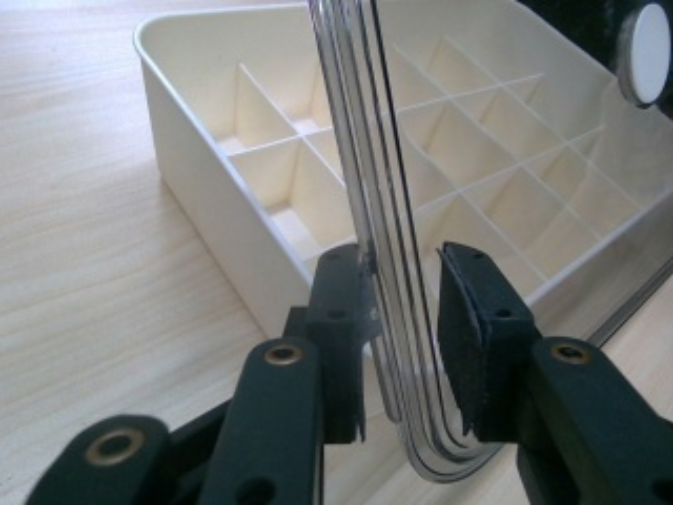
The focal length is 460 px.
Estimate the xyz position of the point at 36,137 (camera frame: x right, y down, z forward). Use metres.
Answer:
(-0.158, -0.061, 0.247)

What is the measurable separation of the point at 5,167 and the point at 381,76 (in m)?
0.23

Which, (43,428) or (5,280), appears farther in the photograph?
(5,280)

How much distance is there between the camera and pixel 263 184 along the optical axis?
9.33 inches

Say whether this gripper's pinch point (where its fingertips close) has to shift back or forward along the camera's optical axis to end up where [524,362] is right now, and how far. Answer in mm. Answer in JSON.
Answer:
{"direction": "back", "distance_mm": 39}

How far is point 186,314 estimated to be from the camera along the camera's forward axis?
211mm

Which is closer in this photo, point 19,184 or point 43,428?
point 43,428

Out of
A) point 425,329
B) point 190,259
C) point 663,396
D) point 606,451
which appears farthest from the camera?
point 663,396

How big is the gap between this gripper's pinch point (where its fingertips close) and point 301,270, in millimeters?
39

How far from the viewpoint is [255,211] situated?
15.6 centimetres

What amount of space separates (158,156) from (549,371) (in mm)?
221

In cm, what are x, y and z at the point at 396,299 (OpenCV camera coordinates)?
(1.2, 0.9, 9.1)

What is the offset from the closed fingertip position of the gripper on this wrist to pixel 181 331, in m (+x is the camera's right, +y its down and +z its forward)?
(-0.083, 0.027, 0.093)

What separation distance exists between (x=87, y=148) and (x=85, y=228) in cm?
5.4

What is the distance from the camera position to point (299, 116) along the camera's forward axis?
0.974ft

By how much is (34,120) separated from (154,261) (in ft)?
0.37

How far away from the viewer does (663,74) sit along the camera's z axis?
242 mm

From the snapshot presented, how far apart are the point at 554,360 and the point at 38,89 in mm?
305

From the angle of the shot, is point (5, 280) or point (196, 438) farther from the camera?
point (5, 280)

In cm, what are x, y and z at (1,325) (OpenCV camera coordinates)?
(-13.5, 2.9, 19.0)

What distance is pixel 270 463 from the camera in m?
0.05

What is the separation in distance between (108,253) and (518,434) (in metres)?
0.20

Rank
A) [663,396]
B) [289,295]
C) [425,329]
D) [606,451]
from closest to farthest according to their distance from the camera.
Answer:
[606,451] < [425,329] < [289,295] < [663,396]

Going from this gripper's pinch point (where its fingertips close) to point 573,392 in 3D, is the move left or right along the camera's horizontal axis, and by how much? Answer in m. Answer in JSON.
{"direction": "right", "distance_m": 0.017}

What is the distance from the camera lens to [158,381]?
192 millimetres

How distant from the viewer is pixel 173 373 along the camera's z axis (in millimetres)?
195

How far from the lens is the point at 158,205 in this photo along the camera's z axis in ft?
0.79
